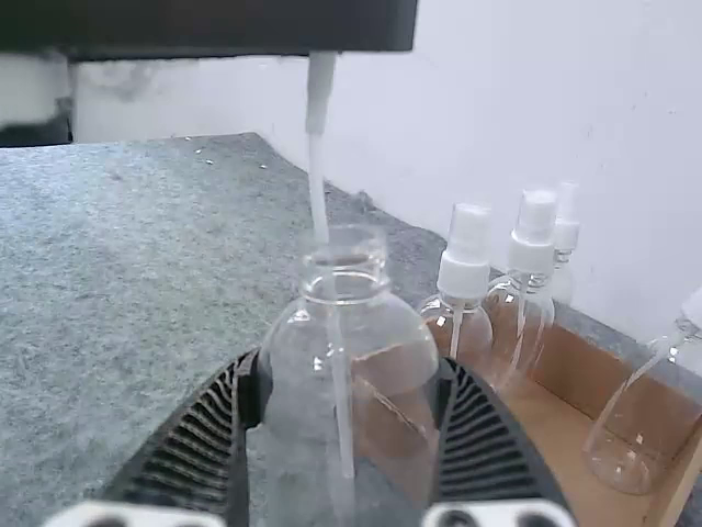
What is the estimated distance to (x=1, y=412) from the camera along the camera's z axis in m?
0.254

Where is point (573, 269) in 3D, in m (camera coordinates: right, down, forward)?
(0.201, 0.005, 0.470)

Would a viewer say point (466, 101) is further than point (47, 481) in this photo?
Yes

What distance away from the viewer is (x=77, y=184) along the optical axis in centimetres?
50.9

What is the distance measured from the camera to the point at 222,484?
0.275 feet

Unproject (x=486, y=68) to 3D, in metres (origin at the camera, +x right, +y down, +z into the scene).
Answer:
(0.121, -0.190, 0.481)

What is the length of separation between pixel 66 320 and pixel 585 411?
0.352 metres

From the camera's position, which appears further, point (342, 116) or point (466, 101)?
point (342, 116)

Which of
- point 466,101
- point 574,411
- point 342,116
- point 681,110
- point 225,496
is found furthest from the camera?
point 342,116

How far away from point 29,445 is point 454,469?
241 mm

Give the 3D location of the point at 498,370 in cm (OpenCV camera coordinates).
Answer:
(8.3, 6.4, 30.0)

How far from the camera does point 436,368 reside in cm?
11.9

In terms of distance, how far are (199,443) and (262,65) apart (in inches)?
27.30

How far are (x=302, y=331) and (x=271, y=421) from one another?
24mm

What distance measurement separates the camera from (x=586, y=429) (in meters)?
0.325

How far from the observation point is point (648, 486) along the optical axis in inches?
11.38

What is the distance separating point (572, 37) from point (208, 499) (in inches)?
18.17

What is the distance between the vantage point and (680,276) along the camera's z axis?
0.412 metres

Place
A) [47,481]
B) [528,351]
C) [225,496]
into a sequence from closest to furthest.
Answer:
1. [225,496]
2. [47,481]
3. [528,351]

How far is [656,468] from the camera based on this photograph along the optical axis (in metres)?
0.302

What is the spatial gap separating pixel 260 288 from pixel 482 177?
0.258 metres

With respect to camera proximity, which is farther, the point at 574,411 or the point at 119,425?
the point at 574,411

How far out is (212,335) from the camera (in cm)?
34.0
